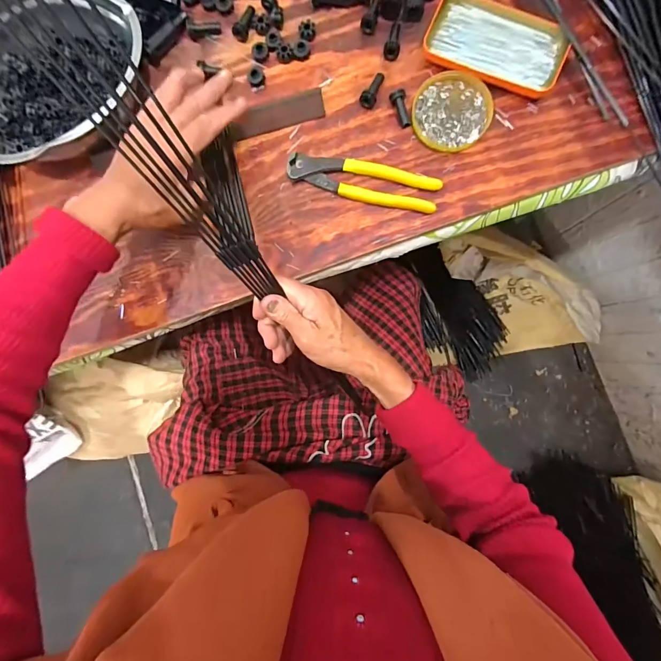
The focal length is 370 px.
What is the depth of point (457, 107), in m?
0.389
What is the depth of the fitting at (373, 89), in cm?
40.8
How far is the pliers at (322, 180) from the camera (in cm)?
40.0
